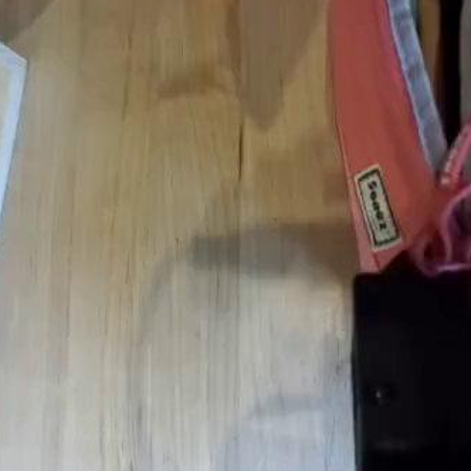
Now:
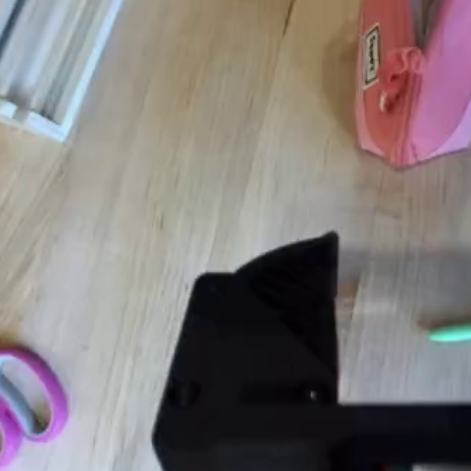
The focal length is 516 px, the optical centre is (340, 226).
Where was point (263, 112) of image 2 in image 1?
[236, 292]
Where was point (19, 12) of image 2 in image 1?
out of view
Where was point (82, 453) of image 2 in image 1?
out of view
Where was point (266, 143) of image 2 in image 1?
[250, 335]
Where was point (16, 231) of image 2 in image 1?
out of view
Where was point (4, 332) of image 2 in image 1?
out of view
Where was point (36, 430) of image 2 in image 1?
out of view
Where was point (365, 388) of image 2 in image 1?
out of view
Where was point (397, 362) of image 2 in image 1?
out of view
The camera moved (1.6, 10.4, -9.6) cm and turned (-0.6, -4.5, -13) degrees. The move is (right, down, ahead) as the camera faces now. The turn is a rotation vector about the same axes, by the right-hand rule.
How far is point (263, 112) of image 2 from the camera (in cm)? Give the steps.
Same point in image 1: (236, 292)
Lens distortion: small
Corrected for the turn = (236, 292) rotated by (0.6, 4.5, 13) degrees = (266, 266)
Disparity in y = 266 - 112 = 154 px
Pixels from centre = 266 - 226 = 40 px
Depth = (focal length × move down - pixels from centre × move ahead) / disparity = (516 × 10.4 - 40 × (-9.6)) / 154 = (5366.4 - (-384)) / 154 = 5750.4 / 154 = 37.3 cm
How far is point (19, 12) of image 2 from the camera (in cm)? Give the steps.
Same point in image 1: out of view, so can't triangulate
Depth by eye ≈ 35.2 cm
